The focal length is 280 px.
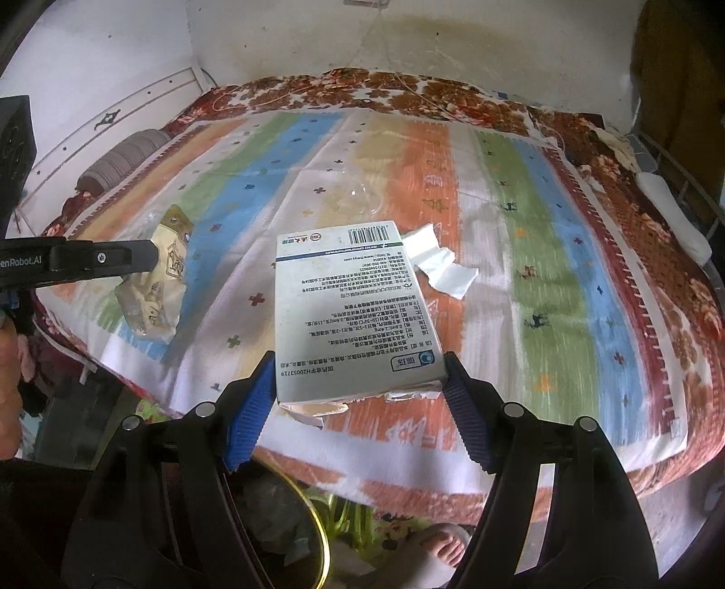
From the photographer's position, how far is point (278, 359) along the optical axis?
0.353ft

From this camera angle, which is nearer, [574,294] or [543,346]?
[543,346]

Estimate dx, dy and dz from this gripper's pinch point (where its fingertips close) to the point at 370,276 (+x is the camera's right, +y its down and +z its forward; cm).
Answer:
(0.4, -4.1, 0.5)

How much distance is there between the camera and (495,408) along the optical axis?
0.243 ft

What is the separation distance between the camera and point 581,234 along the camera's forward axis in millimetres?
392

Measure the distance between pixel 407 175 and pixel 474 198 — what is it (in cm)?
12.8

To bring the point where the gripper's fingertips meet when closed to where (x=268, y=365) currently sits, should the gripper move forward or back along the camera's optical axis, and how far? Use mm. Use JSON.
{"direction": "back", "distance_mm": 26}

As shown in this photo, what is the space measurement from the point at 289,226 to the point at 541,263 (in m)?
0.380

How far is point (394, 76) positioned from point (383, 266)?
43.67 inches

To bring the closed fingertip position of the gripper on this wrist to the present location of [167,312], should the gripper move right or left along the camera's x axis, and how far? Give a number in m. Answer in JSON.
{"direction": "left", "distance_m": 0.113}

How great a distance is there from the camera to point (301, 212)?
41.8 centimetres

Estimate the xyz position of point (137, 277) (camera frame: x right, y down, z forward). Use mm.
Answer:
(-127, -6, 122)

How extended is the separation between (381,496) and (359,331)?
20.7cm

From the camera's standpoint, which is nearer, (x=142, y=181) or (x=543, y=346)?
(x=543, y=346)

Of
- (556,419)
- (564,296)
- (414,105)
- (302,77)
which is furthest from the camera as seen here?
(302,77)

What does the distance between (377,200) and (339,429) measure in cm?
33.7

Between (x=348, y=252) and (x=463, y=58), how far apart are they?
1.136 m

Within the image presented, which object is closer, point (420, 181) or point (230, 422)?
point (230, 422)

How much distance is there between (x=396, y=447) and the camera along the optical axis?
213 millimetres

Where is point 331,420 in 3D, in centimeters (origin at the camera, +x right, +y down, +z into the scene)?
(-2.5, 11.8, 22.7)

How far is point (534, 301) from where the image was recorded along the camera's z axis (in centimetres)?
30.6

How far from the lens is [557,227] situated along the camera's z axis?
0.402 metres

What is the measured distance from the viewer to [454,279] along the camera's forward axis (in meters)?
0.328

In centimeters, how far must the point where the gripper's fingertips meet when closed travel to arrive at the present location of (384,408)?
12.8

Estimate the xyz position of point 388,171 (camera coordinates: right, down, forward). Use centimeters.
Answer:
(5.2, -21.3, 48.4)

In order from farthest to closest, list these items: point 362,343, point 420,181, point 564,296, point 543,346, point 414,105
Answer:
point 414,105 > point 420,181 > point 564,296 > point 543,346 > point 362,343

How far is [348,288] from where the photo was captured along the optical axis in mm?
130
